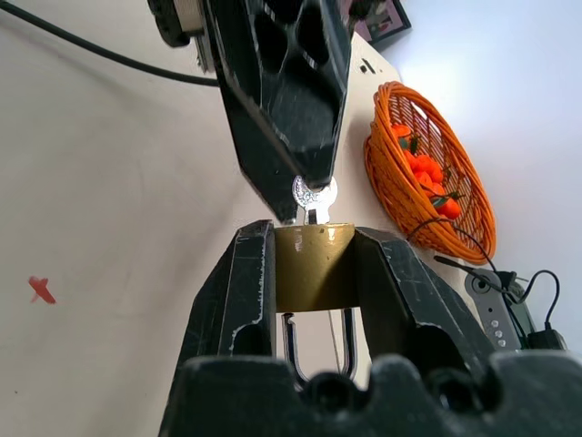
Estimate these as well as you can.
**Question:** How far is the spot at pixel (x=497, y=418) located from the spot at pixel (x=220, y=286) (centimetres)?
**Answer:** ~4.7cm.

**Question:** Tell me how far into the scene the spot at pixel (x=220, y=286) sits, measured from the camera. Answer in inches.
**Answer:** ~2.7in.

